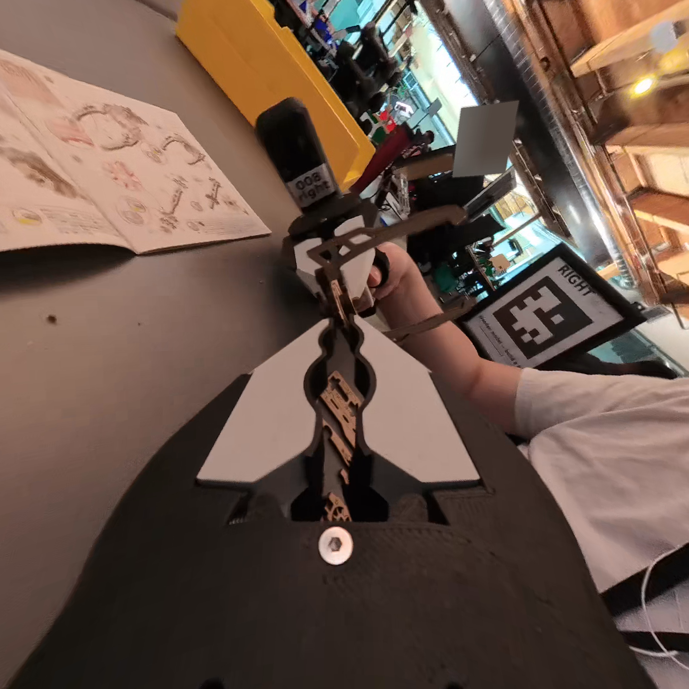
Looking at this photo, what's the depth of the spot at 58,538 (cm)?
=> 9.6
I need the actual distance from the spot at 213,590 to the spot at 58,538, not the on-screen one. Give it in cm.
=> 9.4
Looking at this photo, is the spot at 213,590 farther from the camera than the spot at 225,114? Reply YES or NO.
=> NO.
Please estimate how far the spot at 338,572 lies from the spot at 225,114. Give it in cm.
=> 49.8
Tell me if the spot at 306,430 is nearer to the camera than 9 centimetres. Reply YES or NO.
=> YES.
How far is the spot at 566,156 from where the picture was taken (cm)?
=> 489.6
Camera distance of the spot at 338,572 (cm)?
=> 4.7
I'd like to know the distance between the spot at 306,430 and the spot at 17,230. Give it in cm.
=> 14.7
